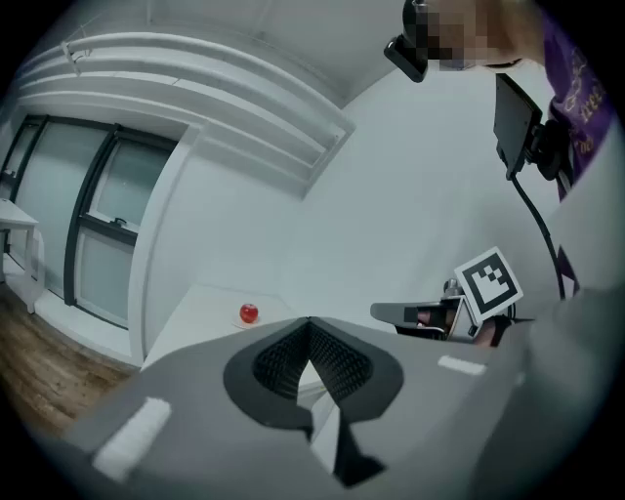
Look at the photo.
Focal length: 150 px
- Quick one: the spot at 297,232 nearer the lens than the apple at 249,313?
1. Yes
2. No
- 2. No
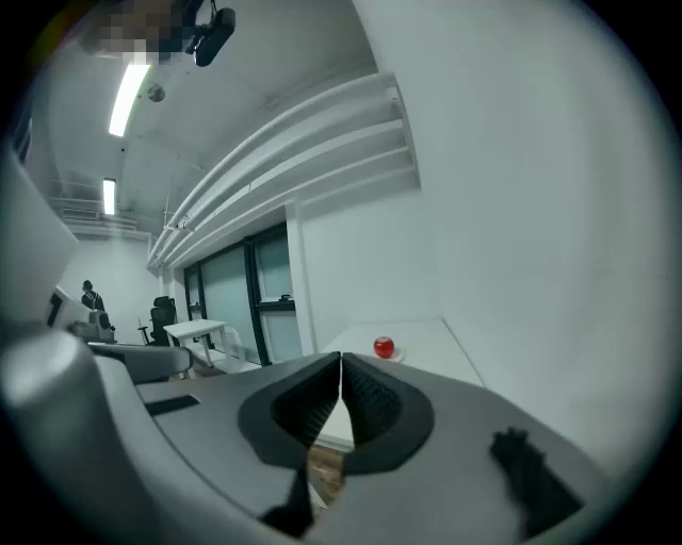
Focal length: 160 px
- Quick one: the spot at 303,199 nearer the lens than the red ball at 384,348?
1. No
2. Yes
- 1. No
